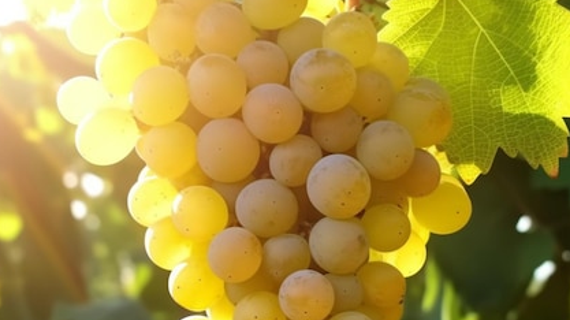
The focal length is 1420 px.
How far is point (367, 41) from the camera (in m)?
0.414
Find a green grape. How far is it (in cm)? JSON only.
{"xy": [423, 112], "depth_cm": 41.7}
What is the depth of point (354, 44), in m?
0.413
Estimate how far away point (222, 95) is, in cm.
41.3
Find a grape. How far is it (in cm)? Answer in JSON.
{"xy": [275, 0], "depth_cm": 41.7}
